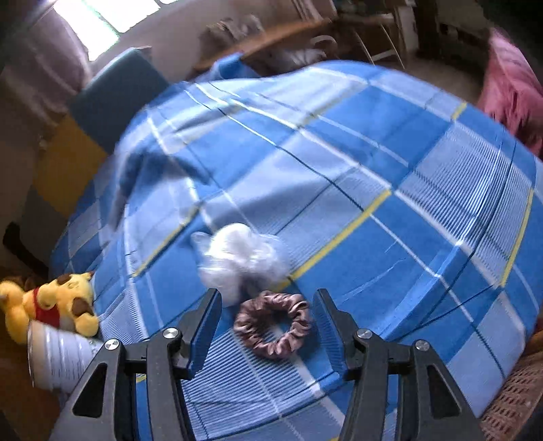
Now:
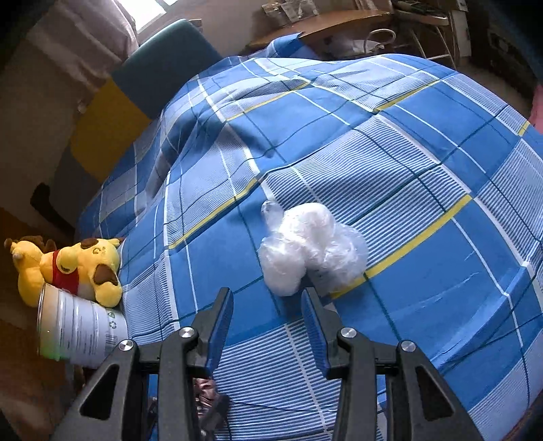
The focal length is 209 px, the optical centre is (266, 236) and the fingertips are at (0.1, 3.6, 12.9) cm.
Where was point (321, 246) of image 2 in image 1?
[246, 256]
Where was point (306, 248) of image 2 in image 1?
[235, 260]
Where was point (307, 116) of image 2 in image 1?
[239, 140]
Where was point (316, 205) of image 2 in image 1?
[237, 225]
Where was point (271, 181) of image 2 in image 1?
[207, 207]
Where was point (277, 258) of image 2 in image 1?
[213, 275]
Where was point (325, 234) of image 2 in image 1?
[248, 246]
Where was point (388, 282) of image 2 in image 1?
[311, 281]
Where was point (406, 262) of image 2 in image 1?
[327, 262]
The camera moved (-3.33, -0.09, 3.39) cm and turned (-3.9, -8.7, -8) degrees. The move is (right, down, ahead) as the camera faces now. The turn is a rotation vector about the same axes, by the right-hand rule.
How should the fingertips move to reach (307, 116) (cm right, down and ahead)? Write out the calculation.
Match in image 1: (239, 140)
Lens distortion: too large to triangulate
Estimated depth ≈ 25.8 cm
Right of the camera ≈ 5.9 cm
Down from the camera ≈ -17.2 cm
Offset = (right, down, depth) - fingertips = (5.9, -17.2, 25.8) - (0.1, 3.6, 12.9) = (5.8, -20.8, 12.9) cm
Is that point where the fingertips would close? no
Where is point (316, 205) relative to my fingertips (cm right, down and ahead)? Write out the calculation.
Match in image 1: (237, 225)
Lens distortion: small
Corrected for the turn = (237, 225) rotated by (3.9, 8.7, 8) degrees = (272, 209)
Disparity in x = 272 - 316 = -44 px
Pixels from centre = 272 - 266 = 6 px
Depth = (focal length * move right - pixels from centre * move ahead) / disparity = (209 * (-3.33) - 6 * 3.39) / (-44) = (-695.97 - 20.34) / (-44) = -716.31 / (-44) = 16.3 cm
Right of the camera = (x - centre x) * depth / focal length = (316 - 266) * 16.3 / 209 = 3.9 cm
Down from the camera = (y - centre y) * depth / focal length = (205 - 236) * 16.3 / 209 = -2.4 cm
Offset = (right, down, depth) - fingertips = (3.9, -2.4, 16.3) - (0.1, 3.6, 12.9) = (3.8, -6.0, 3.4) cm
Is that point where the fingertips would close? no
